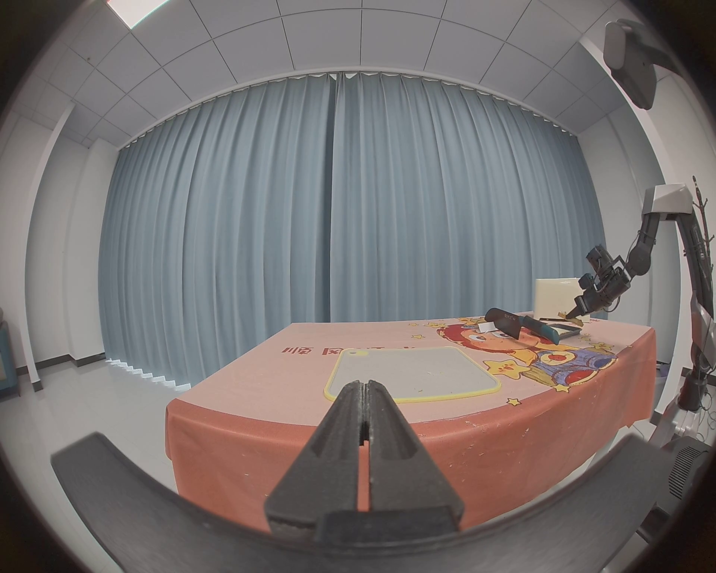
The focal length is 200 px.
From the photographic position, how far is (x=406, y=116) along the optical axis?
126.1 cm

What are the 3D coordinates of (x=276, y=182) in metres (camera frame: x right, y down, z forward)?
(-0.588, -0.737, 1.250)

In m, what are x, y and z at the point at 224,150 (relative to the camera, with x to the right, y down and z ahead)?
(-1.136, -1.141, 1.251)

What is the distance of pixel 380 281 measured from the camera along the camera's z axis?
1279 mm

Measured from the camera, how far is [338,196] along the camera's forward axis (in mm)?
1218

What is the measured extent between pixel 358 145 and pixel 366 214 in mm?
560

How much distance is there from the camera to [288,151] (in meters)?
1.239

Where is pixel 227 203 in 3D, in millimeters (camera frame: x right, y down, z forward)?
(-1001, -615, 1260)

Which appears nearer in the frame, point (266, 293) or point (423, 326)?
point (423, 326)

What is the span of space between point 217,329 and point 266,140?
1.520 meters

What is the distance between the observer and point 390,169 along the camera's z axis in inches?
48.61

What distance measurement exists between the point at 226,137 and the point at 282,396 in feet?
6.776

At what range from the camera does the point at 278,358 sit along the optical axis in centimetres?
36.7

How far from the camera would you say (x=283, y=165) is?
1.247 meters

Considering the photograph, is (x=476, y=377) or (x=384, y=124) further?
(x=384, y=124)

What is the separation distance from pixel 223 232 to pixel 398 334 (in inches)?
56.34

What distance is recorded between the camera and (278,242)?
1250mm

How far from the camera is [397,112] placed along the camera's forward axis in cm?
126.2

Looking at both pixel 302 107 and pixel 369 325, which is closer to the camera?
pixel 369 325

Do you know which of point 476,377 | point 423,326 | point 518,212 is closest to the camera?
point 476,377

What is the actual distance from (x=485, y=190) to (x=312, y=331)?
155.3 cm

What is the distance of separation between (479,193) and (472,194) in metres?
0.067

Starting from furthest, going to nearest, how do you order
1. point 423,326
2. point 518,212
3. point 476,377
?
point 518,212 > point 423,326 > point 476,377
